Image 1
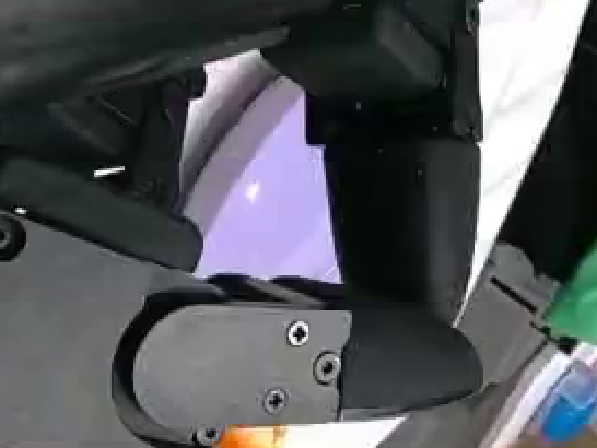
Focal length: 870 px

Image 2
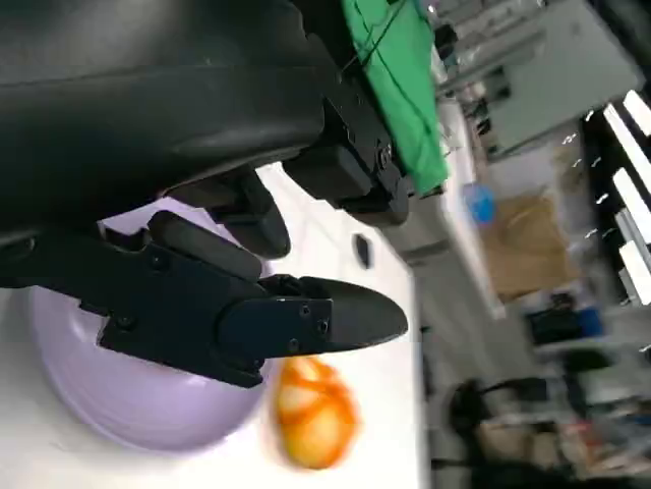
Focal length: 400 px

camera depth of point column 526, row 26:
128.7 centimetres
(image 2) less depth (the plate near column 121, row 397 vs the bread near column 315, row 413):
the plate
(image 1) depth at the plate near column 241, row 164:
29.5 centimetres
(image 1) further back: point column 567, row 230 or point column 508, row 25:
point column 567, row 230
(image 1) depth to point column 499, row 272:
105.3 centimetres
